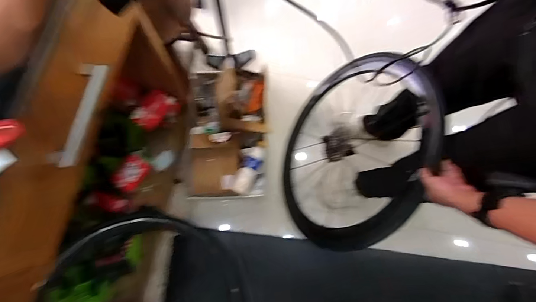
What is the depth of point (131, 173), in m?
0.975
